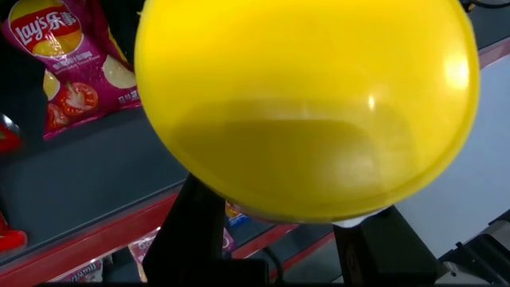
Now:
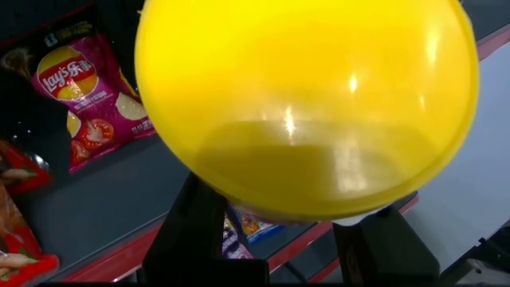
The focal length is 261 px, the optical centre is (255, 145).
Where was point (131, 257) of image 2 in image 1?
[110, 238]
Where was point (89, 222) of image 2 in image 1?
[65, 196]
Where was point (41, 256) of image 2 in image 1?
[7, 232]
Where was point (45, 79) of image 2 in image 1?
[19, 28]
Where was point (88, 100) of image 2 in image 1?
[69, 60]
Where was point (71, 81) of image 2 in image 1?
[50, 35]
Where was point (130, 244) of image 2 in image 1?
[110, 225]
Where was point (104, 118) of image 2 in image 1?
[88, 82]
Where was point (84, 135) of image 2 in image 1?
[63, 100]
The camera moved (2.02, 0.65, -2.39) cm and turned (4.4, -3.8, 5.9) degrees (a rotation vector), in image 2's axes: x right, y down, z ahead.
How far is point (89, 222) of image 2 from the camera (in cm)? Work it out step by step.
Match in image 1: (65, 196)
Lens distortion: small
With the camera's turn undone = (65, 196) rotated by (-4.4, 3.8, -5.9) degrees = (94, 233)
Shift in y = 233 − 222 = 11 px
Pixels from centre = 233 − 145 = 88 px
Depth = (focal length × move down − pixels from centre × move ahead) ÷ shift = (261 × 0.65 − 88 × (-2.39)) ÷ 11 = (169.65 − (-210.32)) ÷ 11 = 379.97 ÷ 11 = 34.5 cm
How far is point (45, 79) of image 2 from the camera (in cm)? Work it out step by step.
Match in image 1: (19, 28)
Lens distortion: small
With the camera's turn undone = (19, 28) rotated by (-4.4, 3.8, -5.9) degrees = (46, 79)
Shift in x = 46 − 45 = 1 px, too small to triangulate
Depth by eye ≈ 36.2 cm
